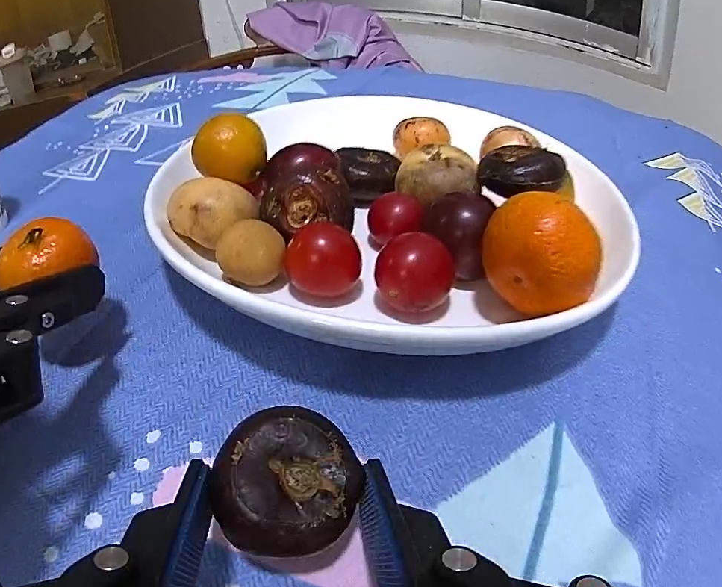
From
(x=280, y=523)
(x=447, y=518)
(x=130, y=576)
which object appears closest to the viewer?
(x=130, y=576)

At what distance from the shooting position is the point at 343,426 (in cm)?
15.6

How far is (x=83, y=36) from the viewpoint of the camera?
115.0 cm

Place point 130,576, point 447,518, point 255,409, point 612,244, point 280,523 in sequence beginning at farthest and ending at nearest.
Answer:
1. point 612,244
2. point 255,409
3. point 447,518
4. point 280,523
5. point 130,576

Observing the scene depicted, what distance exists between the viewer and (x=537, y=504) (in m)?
0.13

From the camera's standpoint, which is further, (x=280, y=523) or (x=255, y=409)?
(x=255, y=409)

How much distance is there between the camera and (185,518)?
0.08 meters

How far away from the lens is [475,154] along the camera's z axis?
0.30 m

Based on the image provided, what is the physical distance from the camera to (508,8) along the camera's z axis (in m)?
1.12

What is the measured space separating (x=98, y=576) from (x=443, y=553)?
0.211ft

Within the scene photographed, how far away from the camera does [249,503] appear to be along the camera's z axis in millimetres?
99

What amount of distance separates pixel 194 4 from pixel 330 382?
4.780 feet

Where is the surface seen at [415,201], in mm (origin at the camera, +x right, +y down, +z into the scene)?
(26, -43, 212)

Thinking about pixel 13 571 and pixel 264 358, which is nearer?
pixel 13 571

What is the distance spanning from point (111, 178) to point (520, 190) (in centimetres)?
29.4

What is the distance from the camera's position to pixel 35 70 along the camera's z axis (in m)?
1.15

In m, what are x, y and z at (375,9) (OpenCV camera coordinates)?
(0.079, -0.893, 1.247)

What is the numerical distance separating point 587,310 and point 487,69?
123.2 centimetres

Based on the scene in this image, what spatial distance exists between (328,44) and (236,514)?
1.07m

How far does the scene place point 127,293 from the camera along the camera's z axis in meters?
0.21

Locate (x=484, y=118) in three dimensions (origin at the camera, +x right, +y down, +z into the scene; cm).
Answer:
(9.2, -12.8, 31.0)

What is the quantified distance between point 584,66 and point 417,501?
4.351 feet

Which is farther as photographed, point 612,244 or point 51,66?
point 51,66
